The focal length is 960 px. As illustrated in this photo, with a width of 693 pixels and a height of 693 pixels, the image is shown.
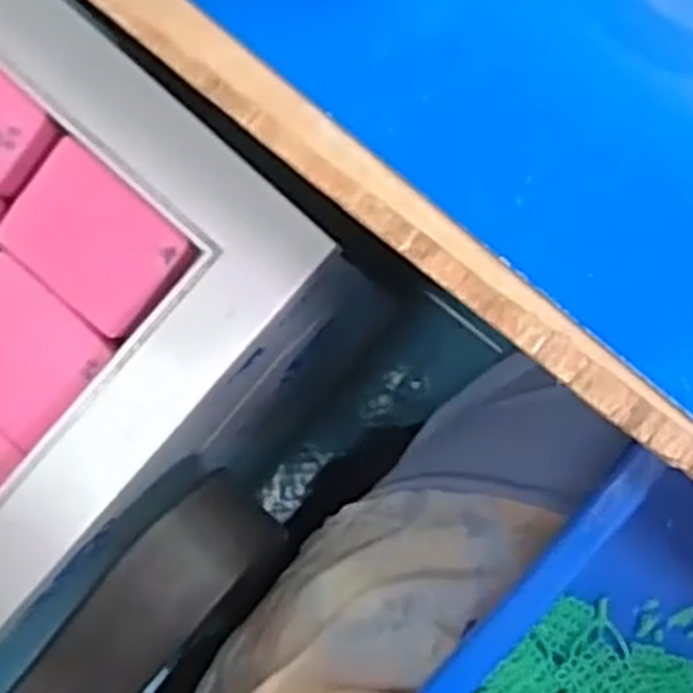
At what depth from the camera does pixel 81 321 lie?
0.424m

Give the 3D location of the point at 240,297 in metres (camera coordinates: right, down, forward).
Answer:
(-0.041, -0.019, 0.391)

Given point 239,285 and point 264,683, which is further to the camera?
point 264,683

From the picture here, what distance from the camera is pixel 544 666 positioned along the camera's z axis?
374 millimetres

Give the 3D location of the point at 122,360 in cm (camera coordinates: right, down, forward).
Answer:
(-9.0, 0.6, 40.1)

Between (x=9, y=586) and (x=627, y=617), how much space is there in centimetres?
25.3

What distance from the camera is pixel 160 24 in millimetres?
241

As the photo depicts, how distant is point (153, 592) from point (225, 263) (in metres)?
0.142

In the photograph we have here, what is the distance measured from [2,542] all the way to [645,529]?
0.850ft

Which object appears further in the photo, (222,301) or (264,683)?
(264,683)

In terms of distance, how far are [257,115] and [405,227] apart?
0.045m

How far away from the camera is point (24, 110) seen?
0.420 meters

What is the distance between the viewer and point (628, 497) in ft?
0.943

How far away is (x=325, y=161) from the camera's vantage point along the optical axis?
0.235m

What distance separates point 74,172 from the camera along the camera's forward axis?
42.0cm

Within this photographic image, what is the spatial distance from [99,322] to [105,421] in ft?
0.151

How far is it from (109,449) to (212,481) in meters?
0.049

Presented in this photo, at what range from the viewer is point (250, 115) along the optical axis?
0.780 feet

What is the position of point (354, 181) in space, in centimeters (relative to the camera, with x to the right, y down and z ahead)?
(0.3, -4.0, 23.4)

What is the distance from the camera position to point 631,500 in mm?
287
